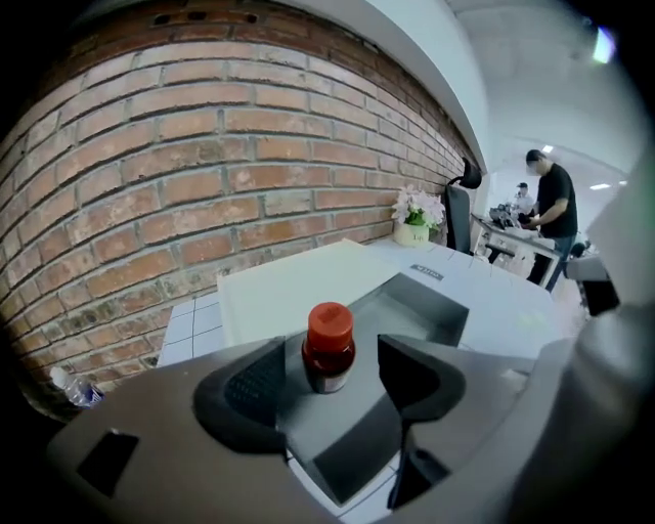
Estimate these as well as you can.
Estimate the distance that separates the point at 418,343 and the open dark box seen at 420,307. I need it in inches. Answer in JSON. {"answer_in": 7.2}
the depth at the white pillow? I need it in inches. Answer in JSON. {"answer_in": null}
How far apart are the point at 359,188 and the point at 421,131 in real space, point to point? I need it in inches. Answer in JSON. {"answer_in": 19.0}
